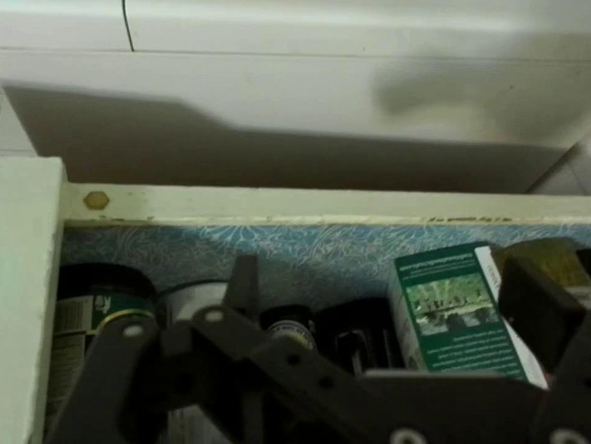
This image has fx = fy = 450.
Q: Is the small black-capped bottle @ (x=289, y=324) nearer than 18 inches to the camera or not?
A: yes
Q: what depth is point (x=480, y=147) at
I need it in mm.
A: 394 millimeters
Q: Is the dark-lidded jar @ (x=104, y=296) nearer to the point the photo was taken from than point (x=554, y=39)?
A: yes
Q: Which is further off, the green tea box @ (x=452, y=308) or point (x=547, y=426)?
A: the green tea box @ (x=452, y=308)
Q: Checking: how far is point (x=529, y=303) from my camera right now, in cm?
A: 14.1 centimeters
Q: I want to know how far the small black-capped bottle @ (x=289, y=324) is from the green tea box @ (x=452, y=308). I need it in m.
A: 0.131 meters
